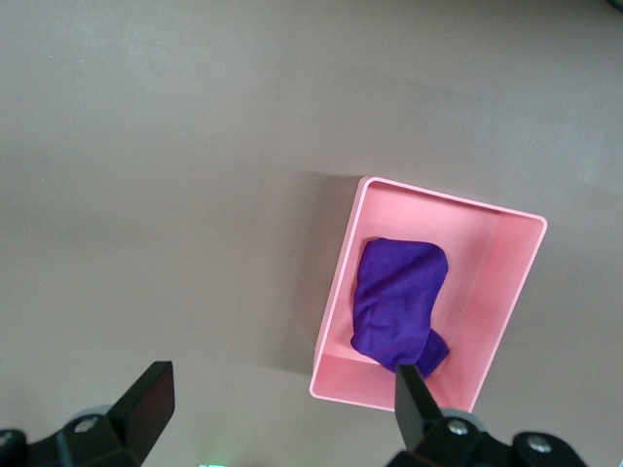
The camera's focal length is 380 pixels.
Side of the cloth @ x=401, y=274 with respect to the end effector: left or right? right
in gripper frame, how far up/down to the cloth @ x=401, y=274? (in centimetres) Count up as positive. -4.8
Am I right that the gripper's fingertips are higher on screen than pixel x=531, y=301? no
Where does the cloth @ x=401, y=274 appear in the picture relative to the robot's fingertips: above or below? above
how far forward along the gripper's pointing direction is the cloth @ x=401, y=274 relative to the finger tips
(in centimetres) 40.7
